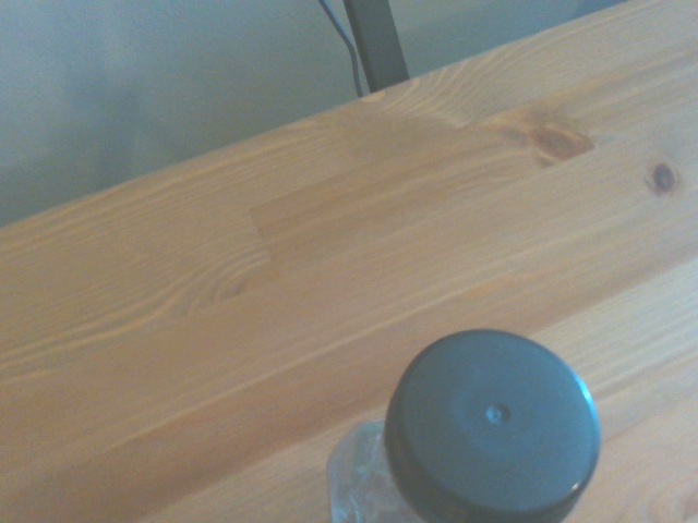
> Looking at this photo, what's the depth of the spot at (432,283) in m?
Roughly 0.322m from the viewpoint.
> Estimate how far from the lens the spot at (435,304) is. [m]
Roughly 0.318m from the viewpoint.
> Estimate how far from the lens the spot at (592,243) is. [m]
Close to 0.334m.
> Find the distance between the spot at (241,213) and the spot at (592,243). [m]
Straight line: 0.178m.
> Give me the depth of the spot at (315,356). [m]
The depth is 0.305m.
